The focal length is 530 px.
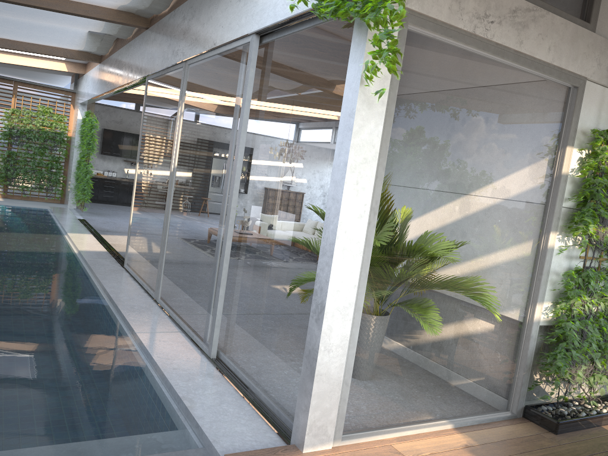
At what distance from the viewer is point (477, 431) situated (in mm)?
3779

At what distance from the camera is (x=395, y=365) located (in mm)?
3455

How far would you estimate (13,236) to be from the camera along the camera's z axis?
29.7 ft

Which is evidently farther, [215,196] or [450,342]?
[215,196]

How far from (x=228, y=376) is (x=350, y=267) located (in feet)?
5.44

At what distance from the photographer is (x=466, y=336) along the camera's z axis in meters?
3.76

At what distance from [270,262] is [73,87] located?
12.7 metres

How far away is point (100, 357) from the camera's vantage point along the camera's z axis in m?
4.34

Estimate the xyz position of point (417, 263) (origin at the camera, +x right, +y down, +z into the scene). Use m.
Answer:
(0.74, 0.23, 3.42)

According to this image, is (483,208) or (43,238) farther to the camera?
(43,238)

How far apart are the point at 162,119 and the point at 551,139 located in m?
4.48

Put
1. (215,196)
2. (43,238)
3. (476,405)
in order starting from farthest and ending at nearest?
(43,238)
(215,196)
(476,405)

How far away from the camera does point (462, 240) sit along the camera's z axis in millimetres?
3590

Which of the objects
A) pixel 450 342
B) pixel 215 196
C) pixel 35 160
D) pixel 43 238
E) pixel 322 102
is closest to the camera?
pixel 322 102

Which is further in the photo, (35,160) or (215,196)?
(35,160)

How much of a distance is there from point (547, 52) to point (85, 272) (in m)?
6.18

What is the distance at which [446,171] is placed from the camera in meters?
3.42

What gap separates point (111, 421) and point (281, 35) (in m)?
2.97

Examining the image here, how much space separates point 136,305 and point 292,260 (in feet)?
9.43

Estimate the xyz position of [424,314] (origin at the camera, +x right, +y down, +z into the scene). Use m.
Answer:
(0.81, 0.58, 3.52)

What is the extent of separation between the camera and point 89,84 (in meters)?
12.2

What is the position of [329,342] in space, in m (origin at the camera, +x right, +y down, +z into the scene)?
(0.15, 0.67, 3.09)

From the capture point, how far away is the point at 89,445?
9.92 feet
